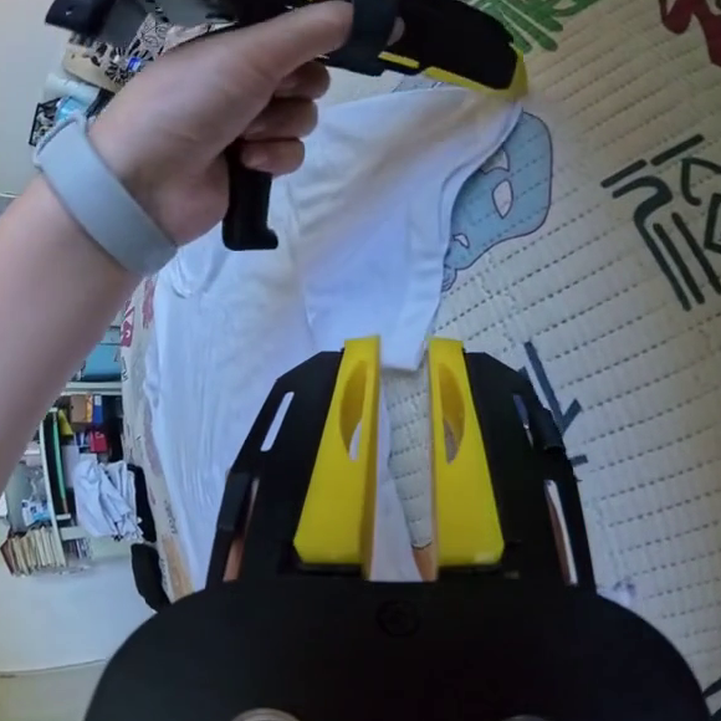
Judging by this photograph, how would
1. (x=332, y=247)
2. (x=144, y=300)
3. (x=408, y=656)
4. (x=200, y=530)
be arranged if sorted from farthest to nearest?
1. (x=144, y=300)
2. (x=200, y=530)
3. (x=332, y=247)
4. (x=408, y=656)

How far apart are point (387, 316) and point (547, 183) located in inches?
4.53

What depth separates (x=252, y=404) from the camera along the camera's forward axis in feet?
1.047

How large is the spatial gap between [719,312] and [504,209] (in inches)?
4.44

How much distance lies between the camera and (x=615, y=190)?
0.389 feet

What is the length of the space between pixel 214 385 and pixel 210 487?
0.134 meters

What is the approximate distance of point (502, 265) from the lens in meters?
0.157

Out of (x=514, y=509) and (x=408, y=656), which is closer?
(x=408, y=656)

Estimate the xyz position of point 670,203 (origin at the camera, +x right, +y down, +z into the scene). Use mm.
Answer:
(131, -68, 102)

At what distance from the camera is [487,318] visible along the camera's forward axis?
0.534 feet

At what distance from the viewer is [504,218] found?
0.157m

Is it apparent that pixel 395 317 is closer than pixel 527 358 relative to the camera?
No

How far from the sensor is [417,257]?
7.52 inches

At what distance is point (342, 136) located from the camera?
0.243m

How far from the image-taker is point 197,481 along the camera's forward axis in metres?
0.445

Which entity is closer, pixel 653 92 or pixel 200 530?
pixel 653 92

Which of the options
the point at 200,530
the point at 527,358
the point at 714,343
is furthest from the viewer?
the point at 200,530

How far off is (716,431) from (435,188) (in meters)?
0.187

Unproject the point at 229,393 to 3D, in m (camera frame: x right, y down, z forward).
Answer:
(-0.138, 0.034, 0.355)

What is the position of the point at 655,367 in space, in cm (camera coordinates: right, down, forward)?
(12.0, 0.4, 11.0)

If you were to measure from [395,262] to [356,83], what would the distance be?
0.580ft

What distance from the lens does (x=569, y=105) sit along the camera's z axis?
0.129 meters

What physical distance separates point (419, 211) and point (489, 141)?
5.7 cm
